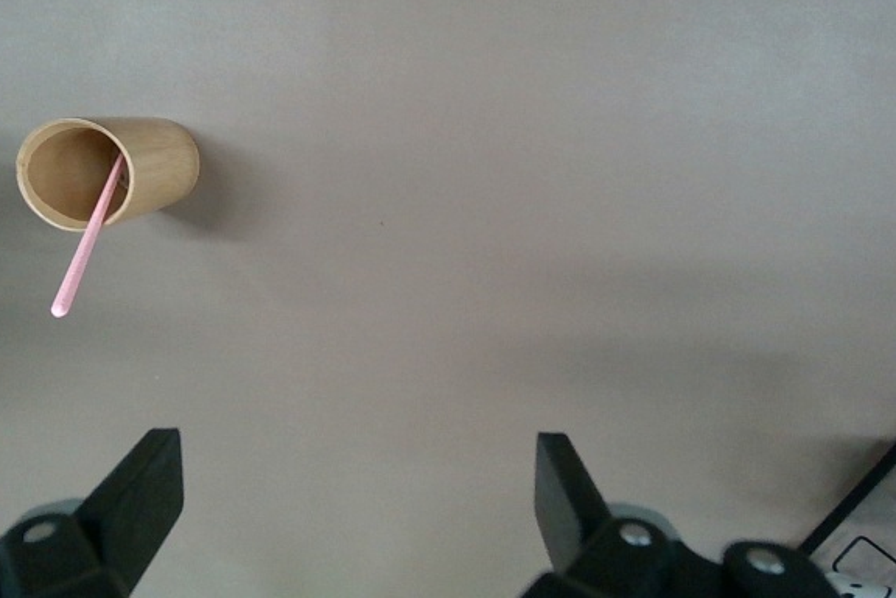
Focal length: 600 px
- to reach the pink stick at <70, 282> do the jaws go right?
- no
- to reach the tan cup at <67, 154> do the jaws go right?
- no
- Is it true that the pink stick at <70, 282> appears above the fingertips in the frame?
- Yes.
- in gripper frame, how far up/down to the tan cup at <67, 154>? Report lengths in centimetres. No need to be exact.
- The gripper should go 8 centimetres up.
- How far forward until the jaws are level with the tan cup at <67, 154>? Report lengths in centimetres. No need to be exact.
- 31 centimetres more.
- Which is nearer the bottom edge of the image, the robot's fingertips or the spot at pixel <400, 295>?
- The robot's fingertips are closer to the bottom edge than the spot at pixel <400, 295>.
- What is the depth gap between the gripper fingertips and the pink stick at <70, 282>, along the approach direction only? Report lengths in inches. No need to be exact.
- Around 8 inches forward.
